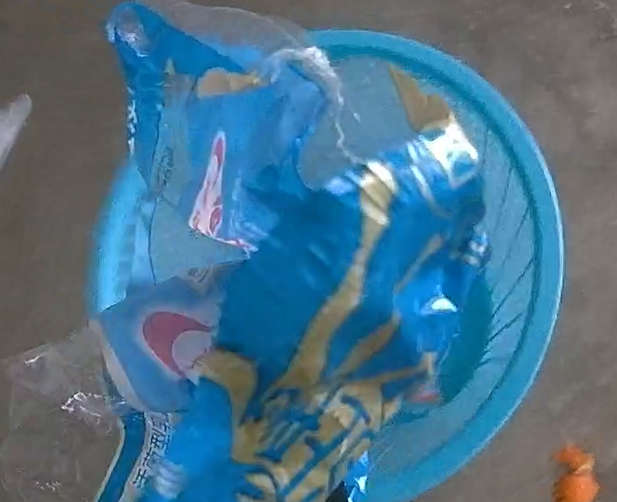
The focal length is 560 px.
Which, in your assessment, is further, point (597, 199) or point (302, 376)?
point (597, 199)

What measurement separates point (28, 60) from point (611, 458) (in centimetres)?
89.3

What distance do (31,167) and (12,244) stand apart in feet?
0.354

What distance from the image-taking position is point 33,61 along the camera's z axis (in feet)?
2.458

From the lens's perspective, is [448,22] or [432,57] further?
[448,22]

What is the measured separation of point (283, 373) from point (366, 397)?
0.016 meters

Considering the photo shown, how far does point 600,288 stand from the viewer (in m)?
0.425

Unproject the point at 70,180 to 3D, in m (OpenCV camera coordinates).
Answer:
(-0.293, -0.090, 0.652)

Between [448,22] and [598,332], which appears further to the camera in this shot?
[448,22]

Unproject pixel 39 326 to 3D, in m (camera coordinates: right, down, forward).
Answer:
(-0.319, 0.088, 0.614)

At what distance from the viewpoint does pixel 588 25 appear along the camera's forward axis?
479 millimetres

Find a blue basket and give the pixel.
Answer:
[528, 269]

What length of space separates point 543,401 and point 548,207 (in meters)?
0.226

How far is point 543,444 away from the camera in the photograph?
16.12 inches

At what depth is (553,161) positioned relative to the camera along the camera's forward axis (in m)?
0.464

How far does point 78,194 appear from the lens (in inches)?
25.24

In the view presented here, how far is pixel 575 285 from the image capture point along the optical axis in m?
0.433

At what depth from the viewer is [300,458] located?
0.075 meters
